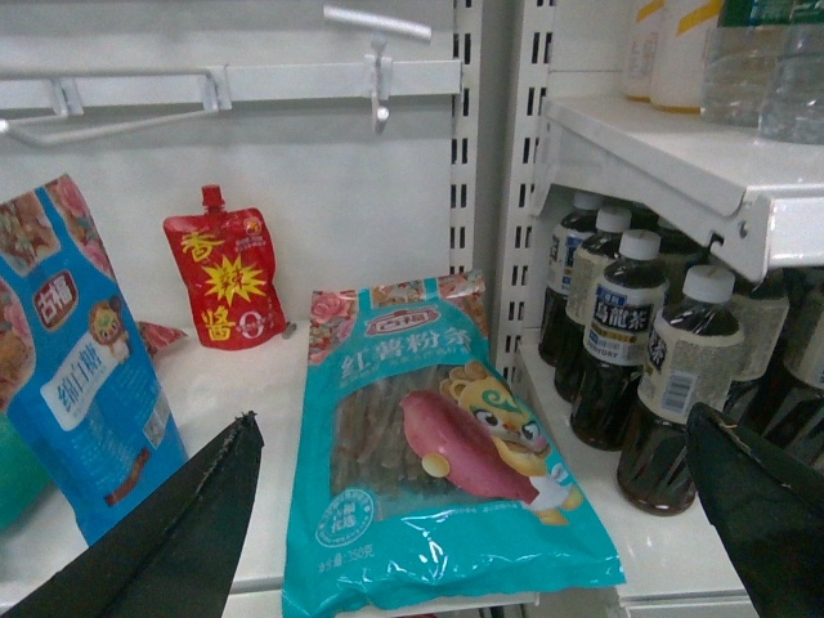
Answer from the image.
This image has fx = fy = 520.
Distance from the claw tips to the teal noodle bag at <437, 465> is estimated at 25.9 cm.
